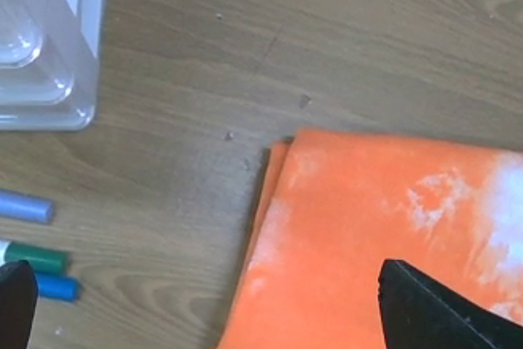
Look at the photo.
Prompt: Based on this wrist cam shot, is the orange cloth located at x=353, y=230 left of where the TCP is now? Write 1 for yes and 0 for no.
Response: 0

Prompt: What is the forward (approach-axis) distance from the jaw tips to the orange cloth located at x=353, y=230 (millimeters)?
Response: roughly 106 millimeters

